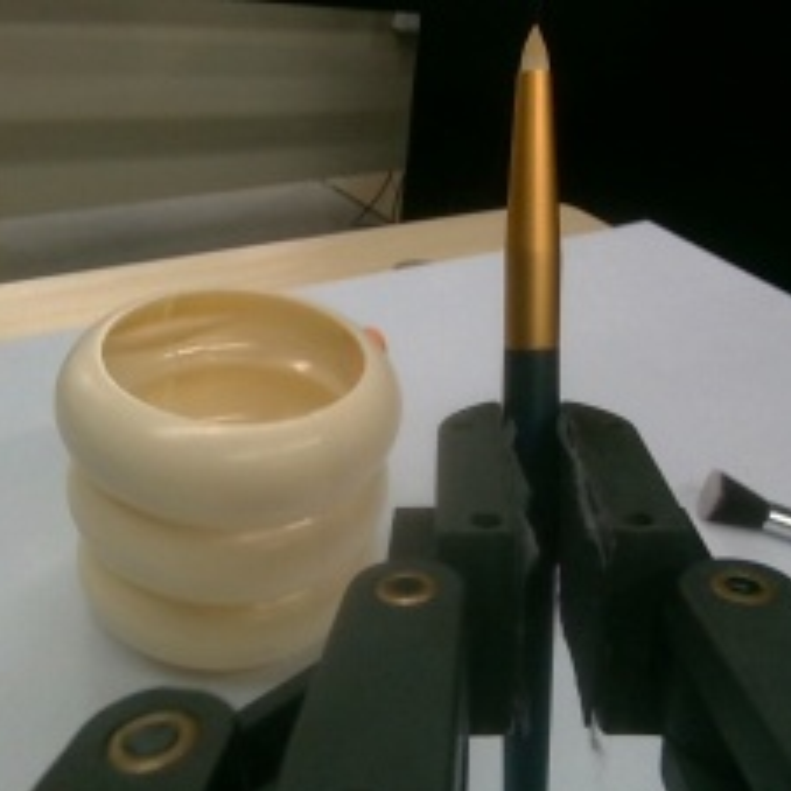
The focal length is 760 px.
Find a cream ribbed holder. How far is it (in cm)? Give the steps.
Position in the image: (229, 400)
Endpoints: (227, 292), (227, 670)
Apparent size = 670 - 292 = 378 px
Physical size ~ 12.6 cm
Depth = focal length * physical size / apparent size = 760 * 12.6 / 378 = 25.3 cm
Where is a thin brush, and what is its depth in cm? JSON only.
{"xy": [729, 505], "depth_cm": 35.4}
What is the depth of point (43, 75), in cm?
129.0
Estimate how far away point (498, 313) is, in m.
0.50
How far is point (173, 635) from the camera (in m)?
0.23
